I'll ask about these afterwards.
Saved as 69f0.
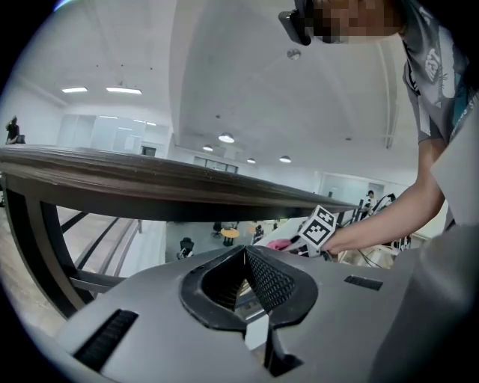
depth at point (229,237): 5.51 m
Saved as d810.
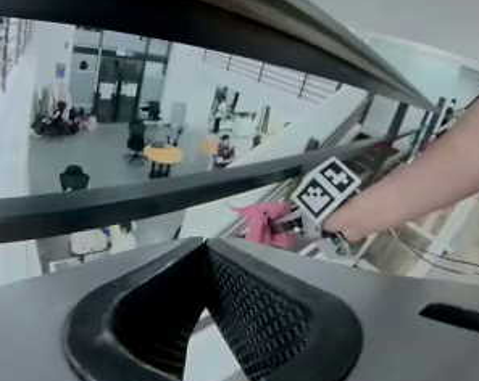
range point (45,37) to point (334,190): 8.07 m
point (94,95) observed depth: 6.85 m
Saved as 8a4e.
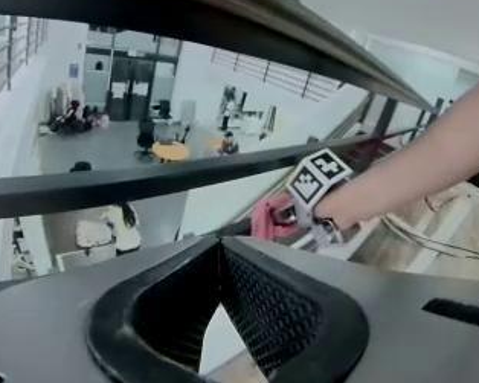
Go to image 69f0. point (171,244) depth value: 4.72 m
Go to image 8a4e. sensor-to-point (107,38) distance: 5.69 m
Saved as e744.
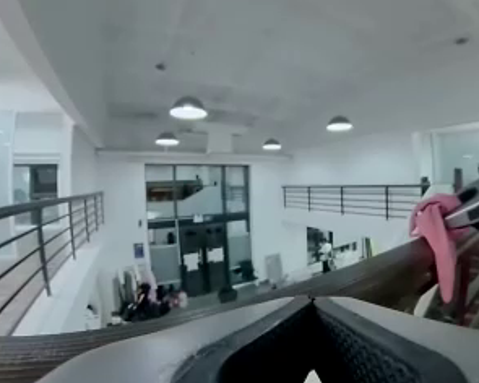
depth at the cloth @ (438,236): 0.31 m
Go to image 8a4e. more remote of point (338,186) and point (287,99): point (287,99)
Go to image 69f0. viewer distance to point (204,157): 7.66 m
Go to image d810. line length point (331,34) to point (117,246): 3.82 m
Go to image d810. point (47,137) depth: 5.88 m
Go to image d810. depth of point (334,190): 0.39 m
